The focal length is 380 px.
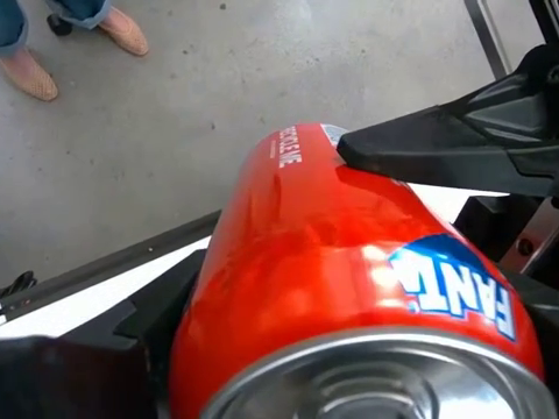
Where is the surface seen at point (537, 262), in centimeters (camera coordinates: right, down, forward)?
(9.0, 1.9, 12.8)

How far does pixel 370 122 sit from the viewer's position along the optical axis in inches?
54.89

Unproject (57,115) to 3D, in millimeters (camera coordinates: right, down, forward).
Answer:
(-649, -274, 1112)

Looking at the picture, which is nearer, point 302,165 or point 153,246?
point 302,165

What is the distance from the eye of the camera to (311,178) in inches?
3.44

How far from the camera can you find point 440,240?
0.07m

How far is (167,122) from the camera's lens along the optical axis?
3.916ft

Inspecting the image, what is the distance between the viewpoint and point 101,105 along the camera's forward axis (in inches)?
45.16

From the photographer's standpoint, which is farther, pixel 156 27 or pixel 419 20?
pixel 419 20

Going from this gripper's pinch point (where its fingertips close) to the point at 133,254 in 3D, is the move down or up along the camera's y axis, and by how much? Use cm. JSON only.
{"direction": "down", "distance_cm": 2.5}

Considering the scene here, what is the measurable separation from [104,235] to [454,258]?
1.18 m

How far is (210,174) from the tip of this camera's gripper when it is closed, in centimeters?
113.6

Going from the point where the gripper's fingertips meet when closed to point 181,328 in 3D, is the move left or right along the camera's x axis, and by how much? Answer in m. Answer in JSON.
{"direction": "left", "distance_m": 0.032}

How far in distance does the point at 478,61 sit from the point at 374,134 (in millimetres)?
1807

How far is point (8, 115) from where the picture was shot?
42.40 inches

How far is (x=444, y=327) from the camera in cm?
5.5

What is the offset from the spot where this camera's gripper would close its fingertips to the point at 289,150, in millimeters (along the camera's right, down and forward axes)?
(-11, -35, 0)

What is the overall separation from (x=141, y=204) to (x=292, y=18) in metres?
0.85

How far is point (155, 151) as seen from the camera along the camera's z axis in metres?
1.17

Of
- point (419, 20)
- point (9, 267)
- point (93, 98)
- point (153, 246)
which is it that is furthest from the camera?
point (419, 20)

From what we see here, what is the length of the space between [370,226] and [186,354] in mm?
39

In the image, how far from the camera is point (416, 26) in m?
1.51

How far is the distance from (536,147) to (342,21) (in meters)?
1.51

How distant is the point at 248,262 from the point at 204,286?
0.01 metres

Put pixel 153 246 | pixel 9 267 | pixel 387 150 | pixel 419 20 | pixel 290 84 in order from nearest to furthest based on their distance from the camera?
1. pixel 387 150
2. pixel 153 246
3. pixel 9 267
4. pixel 290 84
5. pixel 419 20

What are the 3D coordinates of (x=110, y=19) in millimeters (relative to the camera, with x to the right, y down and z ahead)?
(-492, -553, 1097)

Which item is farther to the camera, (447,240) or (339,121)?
(339,121)
